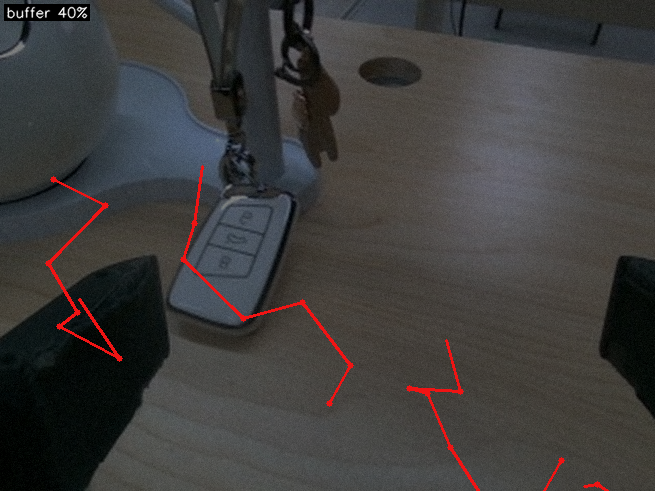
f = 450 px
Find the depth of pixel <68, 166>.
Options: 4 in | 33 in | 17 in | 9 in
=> 9 in
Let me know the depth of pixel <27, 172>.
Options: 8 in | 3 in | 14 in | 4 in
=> 8 in
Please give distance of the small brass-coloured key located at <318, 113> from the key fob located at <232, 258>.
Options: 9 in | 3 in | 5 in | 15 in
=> 3 in
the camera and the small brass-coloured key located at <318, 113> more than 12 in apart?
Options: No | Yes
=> No
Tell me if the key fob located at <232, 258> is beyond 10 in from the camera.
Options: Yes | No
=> No
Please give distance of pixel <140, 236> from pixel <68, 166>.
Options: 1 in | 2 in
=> 2 in
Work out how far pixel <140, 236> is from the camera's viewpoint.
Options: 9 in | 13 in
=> 9 in
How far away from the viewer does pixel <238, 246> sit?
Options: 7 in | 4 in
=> 7 in
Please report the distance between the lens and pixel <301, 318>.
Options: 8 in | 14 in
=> 8 in
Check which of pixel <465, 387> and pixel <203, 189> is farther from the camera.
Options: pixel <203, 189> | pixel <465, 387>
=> pixel <203, 189>
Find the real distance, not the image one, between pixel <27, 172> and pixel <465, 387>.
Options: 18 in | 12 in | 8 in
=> 8 in
